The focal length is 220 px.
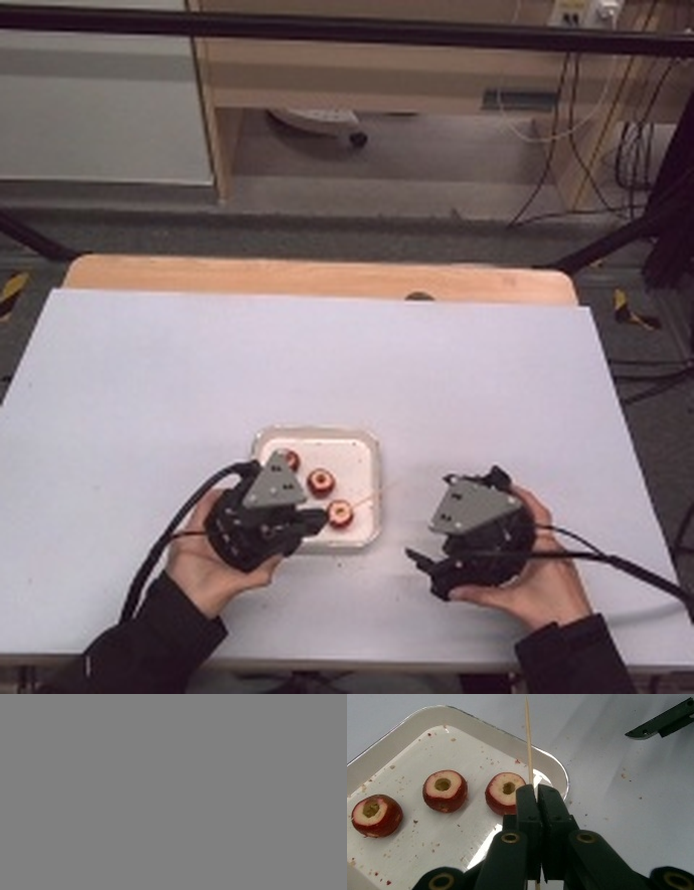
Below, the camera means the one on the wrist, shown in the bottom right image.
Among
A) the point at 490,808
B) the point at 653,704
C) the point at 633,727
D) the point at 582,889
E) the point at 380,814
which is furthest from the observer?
the point at 653,704

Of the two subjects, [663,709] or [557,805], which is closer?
[557,805]

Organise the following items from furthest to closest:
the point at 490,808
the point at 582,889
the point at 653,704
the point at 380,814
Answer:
the point at 653,704 > the point at 490,808 > the point at 380,814 > the point at 582,889

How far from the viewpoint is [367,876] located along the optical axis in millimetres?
135

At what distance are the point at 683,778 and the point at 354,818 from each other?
0.255 metres

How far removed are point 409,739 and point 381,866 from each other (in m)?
0.107

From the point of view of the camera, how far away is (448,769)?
0.179 m

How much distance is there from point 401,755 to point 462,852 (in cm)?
10.3

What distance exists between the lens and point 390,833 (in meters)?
0.146

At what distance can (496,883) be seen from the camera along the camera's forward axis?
0.052 meters

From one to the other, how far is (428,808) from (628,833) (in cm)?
14.9

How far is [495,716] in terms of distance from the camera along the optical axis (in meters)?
0.218

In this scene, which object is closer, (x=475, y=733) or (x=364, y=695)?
(x=475, y=733)

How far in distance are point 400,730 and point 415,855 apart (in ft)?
0.348

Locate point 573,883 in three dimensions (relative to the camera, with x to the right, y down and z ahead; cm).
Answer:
(1.7, 2.9, 7.0)

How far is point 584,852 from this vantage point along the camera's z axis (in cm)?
6.3

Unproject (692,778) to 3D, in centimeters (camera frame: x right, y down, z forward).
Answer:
(14.8, -1.1, 19.2)

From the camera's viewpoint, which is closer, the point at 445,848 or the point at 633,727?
the point at 445,848

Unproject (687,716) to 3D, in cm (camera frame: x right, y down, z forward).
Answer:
(10.9, -4.9, 14.5)

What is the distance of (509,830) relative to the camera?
2.88 inches

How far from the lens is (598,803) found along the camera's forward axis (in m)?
0.175

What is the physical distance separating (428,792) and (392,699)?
144 mm

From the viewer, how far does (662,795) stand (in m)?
0.182
